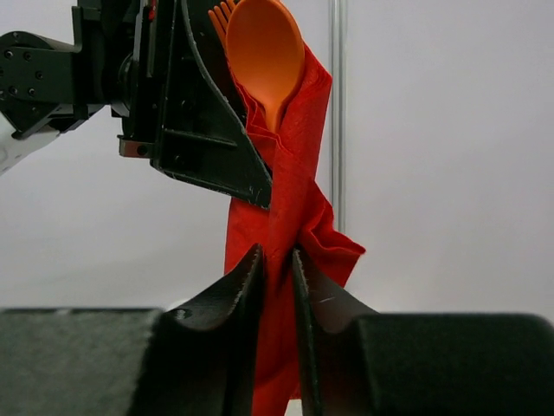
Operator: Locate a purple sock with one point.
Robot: Purple sock not found.
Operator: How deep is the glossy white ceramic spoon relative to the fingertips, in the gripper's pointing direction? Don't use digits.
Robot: Not in the image.
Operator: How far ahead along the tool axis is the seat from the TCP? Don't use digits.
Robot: Can't see any seat.
